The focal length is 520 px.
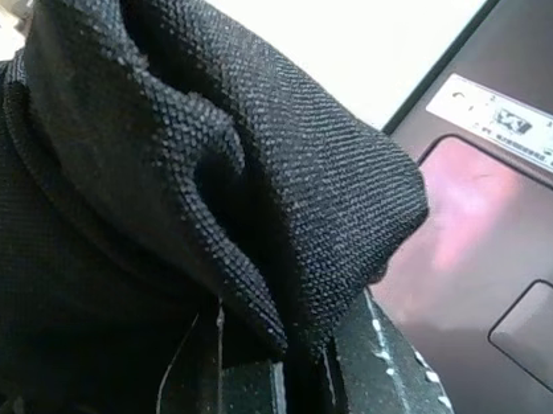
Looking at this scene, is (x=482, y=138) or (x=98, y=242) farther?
(x=482, y=138)

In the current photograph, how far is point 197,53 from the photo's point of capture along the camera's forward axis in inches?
2.83

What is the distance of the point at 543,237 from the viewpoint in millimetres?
279

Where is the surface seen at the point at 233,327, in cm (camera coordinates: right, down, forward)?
(-0.7, 2.0, 8.6)

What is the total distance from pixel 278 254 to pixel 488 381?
23.3 centimetres

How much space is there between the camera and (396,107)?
35.4cm

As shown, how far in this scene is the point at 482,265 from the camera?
0.943 ft

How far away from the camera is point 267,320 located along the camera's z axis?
79mm

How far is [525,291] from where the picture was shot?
276 mm

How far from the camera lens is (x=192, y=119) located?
0.069 metres

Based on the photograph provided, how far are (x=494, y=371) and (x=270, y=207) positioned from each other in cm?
23.7

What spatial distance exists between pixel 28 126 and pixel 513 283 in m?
0.257

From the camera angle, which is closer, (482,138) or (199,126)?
(199,126)

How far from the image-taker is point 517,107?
30.3 centimetres

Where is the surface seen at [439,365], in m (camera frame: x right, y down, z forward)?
(0.085, 0.084, 0.281)

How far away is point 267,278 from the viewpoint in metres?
0.080

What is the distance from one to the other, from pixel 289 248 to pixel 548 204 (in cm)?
24.7

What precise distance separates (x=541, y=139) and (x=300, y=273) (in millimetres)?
258

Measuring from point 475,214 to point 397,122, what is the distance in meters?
0.079

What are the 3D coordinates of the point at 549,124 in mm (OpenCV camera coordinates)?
(144, -44, 292)

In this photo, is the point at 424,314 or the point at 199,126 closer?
the point at 199,126
